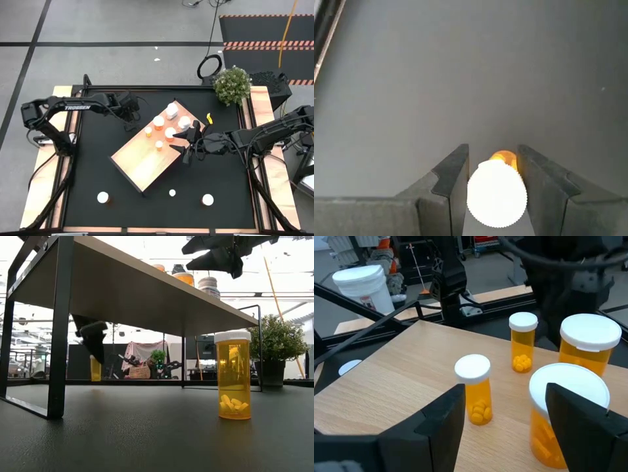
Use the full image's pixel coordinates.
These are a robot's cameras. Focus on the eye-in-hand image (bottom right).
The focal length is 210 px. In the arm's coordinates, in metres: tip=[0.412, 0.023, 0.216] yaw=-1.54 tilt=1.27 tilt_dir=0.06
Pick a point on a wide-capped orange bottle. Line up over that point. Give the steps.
Wide-capped orange bottle: pixel (569, 378)
Where the gripper would land: (511, 463)
Offset right in the picture ≈ 0.040 m
Offset up in the picture ≈ 0.019 m
Picture right, in the arm's axes = (cos(yaw), sin(yaw)) = (cos(-1.54), sin(-1.54)) = (0.031, -1.000)
Picture up, in the arm's axes = (-sin(yaw), cos(yaw)) = (1.000, 0.031)
Move = offset right · picture right + offset up · picture up = 0.040 · (0.031, -1.000) + 0.019 · (1.000, 0.031) = (0.020, -0.039) m
Target = tip + move = (0.412, 0.023) + (0.020, -0.039) = (0.432, -0.016) m
Length of the move = √(0.020² + (-0.039)²) = 0.044 m
Already lined up (within 0.02 m)? 0.044 ≥ 0.02, so no
